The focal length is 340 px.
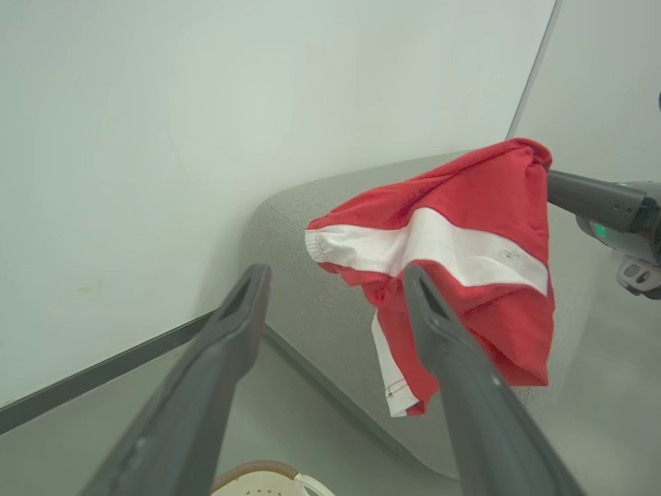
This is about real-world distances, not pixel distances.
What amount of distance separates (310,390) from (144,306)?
1.138ft

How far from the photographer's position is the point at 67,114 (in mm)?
400

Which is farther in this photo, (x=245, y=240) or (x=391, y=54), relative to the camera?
(x=391, y=54)

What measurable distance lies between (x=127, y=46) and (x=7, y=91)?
141 mm

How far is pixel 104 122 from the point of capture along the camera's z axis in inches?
16.97

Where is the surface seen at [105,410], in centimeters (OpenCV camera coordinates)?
(-38.1, 27.6, 54.4)

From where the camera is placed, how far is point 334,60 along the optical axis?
666 mm

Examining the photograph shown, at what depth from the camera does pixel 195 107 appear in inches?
20.10

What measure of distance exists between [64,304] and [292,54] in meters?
0.544

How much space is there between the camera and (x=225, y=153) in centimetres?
58.1

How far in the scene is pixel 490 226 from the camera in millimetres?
188

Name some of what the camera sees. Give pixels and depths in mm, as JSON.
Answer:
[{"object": "clothing", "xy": [463, 234], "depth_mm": 192}]

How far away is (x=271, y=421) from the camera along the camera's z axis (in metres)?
0.581

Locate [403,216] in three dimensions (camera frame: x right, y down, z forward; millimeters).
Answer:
(45, -19, 203)

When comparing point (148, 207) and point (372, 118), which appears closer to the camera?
point (148, 207)

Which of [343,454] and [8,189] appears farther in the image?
[343,454]

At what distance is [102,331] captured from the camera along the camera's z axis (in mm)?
551

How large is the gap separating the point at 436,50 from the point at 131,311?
3.152 ft
